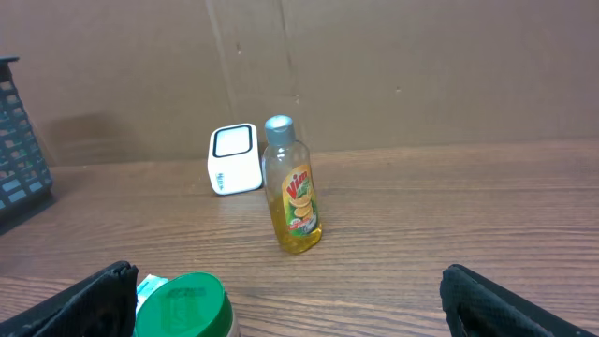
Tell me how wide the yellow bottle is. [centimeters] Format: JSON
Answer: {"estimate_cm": 5.5}
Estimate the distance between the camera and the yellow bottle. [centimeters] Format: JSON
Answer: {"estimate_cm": 33.0}
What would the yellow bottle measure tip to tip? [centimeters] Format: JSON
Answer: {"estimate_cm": 16.5}
